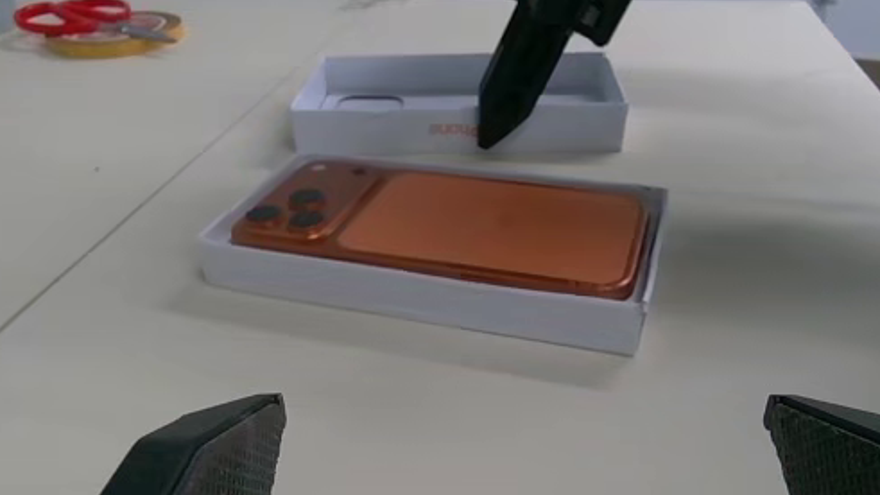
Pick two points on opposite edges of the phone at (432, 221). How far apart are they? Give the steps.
True size ≈ 15.5 cm
Edge pixels: (258, 202), (645, 246)
Size in the image = √((645 − 258)² + (246 − 202)²) = 389 px
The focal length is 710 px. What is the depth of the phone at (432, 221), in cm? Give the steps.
Distance = focal length × true size ÷ size in the image = 710 × 15.5 ÷ 389 = 28.3 cm
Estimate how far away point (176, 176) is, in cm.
36.4
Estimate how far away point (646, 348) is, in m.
0.240
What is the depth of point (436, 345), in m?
0.247
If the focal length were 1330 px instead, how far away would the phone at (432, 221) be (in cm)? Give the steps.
Distance = focal length × true size ÷ size in the image = 1330 × 15.5 ÷ 389 = 53.0 cm
